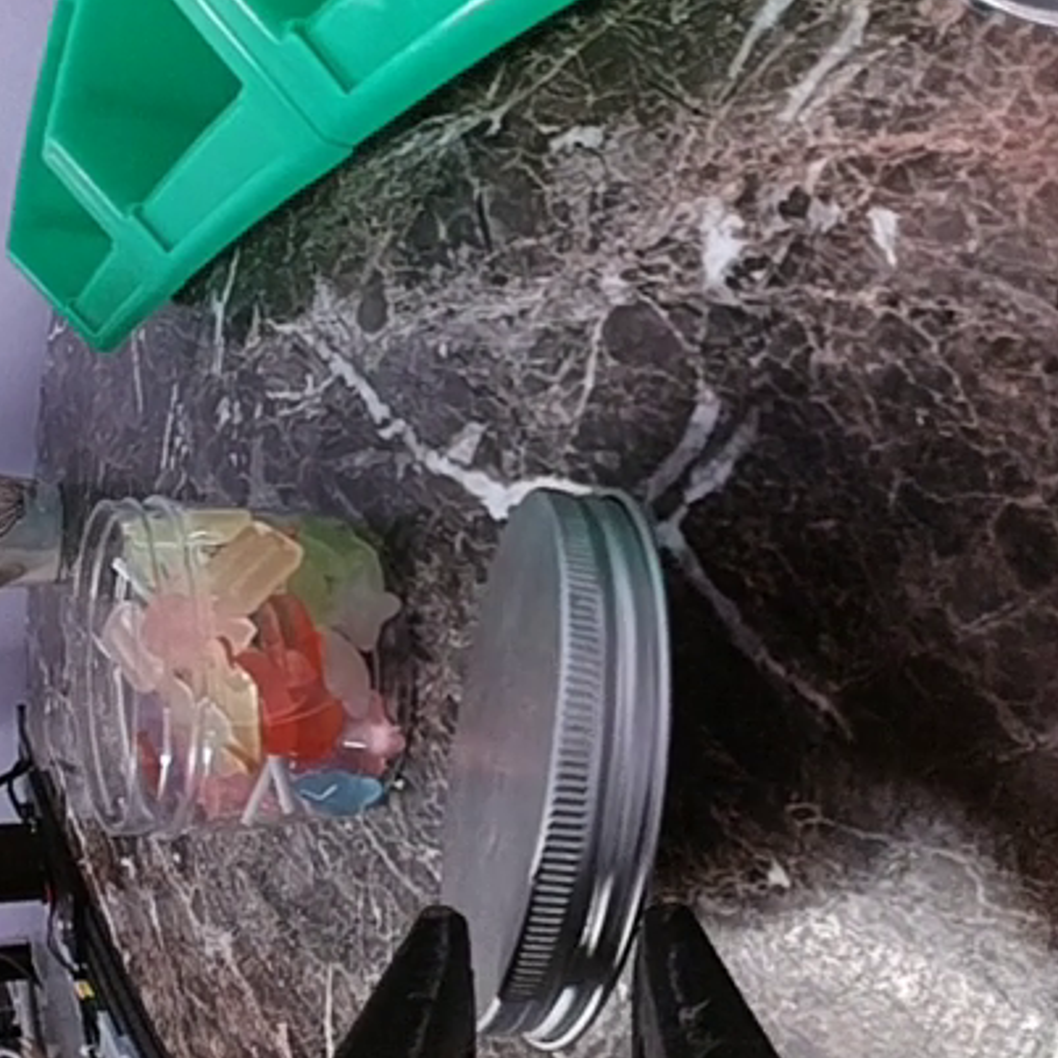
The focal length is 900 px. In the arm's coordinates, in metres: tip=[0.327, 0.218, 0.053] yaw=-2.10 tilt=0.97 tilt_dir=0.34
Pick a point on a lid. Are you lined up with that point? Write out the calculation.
Lid: pixel (561, 748)
Going straight down, the gripper lands at: (551, 944)
Error right in the image ≈ 0.005 m
Error up in the image ≈ 0.024 m
Image right, in the arm's axes = (cos(yaw), sin(yaw)) = (cos(-2.10), sin(-2.10)) = (-0.505, -0.863)
Image up, in the arm's axes = (-sin(yaw), cos(yaw)) = (0.863, -0.505)
Move = error right · image right + error up · image up = 0.005 · (-0.505, -0.863) + 0.024 · (0.863, -0.505) = (0.018, -0.016) m
New position = tip + move = (0.327, 0.218) + (0.018, -0.016) = (0.345, 0.202) m
Length of the move = √(0.018² + (-0.016)²) = 0.024 m
Lined up (within 0.02 m)? 0.024 ≥ 0.02, so no
